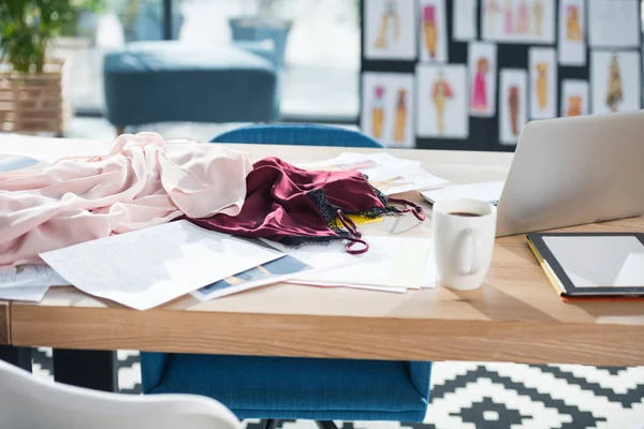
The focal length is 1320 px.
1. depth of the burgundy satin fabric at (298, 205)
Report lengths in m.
About 1.855 meters.
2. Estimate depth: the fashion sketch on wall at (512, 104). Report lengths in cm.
Looks like 415.4 centimeters.
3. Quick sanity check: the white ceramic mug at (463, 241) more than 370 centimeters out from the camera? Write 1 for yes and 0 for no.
0
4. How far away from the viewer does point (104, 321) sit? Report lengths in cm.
The depth is 157.8 centimeters.
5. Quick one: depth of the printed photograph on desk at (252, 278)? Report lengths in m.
Maybe 1.659 meters.
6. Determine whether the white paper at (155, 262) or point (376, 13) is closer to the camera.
The nearer one is the white paper at (155, 262).
